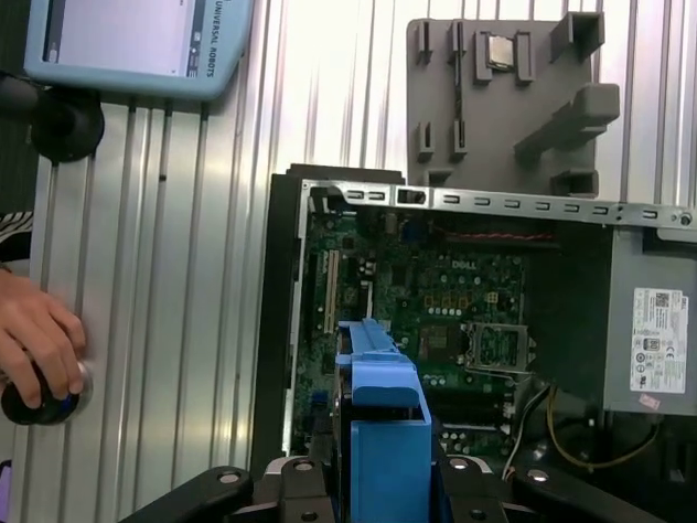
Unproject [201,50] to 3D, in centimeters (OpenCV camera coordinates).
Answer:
(-15.2, -21.9, 45.1)

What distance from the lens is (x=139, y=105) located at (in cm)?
48.7

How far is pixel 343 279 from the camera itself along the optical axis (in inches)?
18.06

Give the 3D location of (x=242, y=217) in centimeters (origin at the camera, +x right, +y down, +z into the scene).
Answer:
(-11.8, -4.8, 48.4)

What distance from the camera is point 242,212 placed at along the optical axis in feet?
1.589

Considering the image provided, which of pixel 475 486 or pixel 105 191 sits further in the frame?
pixel 105 191

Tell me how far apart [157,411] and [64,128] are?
0.321 m

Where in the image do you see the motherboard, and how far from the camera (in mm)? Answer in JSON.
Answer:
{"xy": [436, 296], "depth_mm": 466}

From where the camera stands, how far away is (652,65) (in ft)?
1.661

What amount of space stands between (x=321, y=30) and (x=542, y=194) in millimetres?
309

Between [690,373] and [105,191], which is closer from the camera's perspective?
[690,373]

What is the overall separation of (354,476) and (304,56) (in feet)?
1.576

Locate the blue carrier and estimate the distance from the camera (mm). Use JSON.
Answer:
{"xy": [386, 434], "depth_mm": 114}

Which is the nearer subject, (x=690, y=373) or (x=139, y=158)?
(x=690, y=373)

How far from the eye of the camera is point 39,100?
420 millimetres

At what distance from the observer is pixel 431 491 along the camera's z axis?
0.376 ft

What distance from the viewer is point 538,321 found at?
0.440m

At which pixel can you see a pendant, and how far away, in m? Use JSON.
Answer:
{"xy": [138, 42], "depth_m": 0.458}

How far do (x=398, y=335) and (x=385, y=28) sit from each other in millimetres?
346

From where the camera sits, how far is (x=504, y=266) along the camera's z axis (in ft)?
1.542
